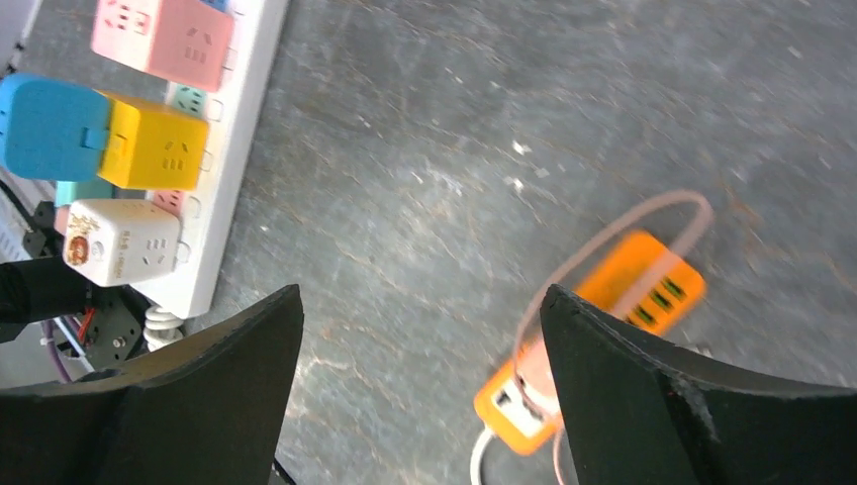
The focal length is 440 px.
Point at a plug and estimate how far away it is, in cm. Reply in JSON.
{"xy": [120, 248], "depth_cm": 33.0}
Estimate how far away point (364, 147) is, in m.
0.337
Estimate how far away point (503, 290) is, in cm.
30.8
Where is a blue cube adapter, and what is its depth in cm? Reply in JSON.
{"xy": [55, 111], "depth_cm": 27.8}
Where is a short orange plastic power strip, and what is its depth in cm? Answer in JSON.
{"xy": [676, 293], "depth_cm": 24.1}
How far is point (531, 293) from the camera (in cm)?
30.2
